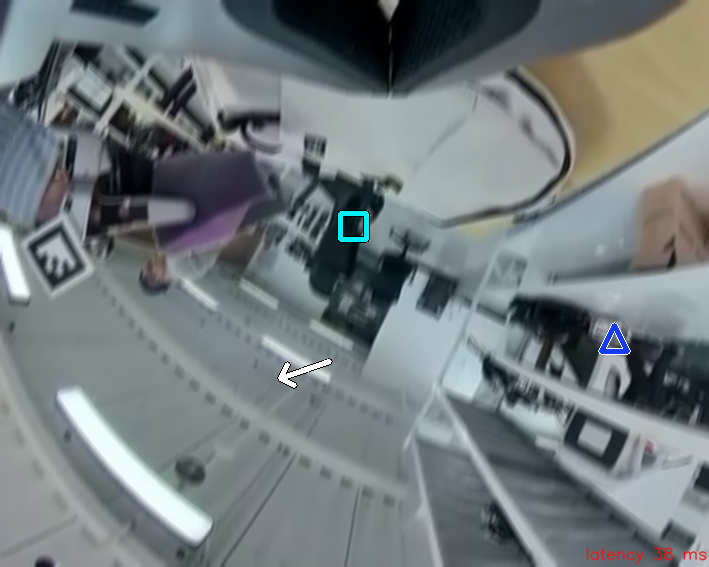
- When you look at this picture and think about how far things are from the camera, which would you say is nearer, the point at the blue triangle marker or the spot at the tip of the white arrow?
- The point at the blue triangle marker
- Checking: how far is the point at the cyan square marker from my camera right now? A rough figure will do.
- 1.8 m
